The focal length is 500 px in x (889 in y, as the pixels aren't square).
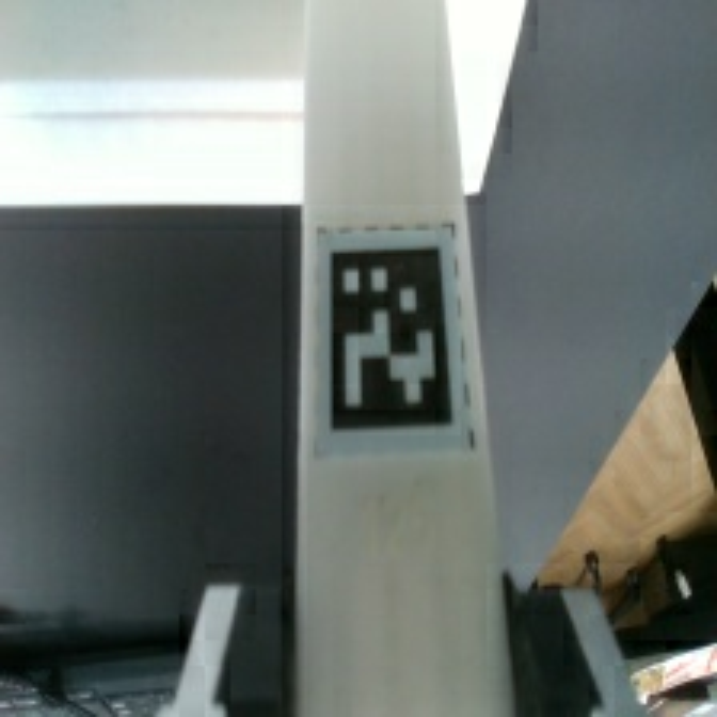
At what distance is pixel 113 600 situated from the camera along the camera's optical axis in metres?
0.382

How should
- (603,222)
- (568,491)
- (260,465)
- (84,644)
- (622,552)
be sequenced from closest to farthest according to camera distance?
(603,222) → (260,465) → (568,491) → (84,644) → (622,552)

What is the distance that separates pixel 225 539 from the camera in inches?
13.90

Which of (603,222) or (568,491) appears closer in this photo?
(603,222)

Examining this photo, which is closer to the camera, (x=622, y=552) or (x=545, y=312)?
(x=545, y=312)

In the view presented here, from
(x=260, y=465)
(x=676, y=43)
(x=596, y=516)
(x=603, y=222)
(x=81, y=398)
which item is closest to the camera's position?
(x=676, y=43)

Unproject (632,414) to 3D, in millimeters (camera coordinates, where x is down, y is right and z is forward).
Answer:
(22, 172, 326)

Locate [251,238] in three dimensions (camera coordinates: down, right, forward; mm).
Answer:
(-28, -48, 218)

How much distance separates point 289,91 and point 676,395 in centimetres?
190.9

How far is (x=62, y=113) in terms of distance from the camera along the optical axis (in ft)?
0.476

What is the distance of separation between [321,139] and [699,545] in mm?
2769

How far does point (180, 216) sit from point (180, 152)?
58mm

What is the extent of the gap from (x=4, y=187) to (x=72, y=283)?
7.0 cm

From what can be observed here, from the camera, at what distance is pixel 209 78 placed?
0.150 meters

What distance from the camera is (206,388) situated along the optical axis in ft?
0.873

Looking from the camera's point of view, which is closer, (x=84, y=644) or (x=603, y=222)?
(x=603, y=222)

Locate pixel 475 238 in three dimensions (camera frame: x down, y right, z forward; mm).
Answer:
(-30, 51, 233)

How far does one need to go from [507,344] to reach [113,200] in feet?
0.645

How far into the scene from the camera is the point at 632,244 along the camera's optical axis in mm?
246

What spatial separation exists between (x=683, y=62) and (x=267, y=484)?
9.83 inches

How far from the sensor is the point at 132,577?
1.202ft

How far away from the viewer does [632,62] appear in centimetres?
19.4

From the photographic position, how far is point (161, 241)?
213 mm
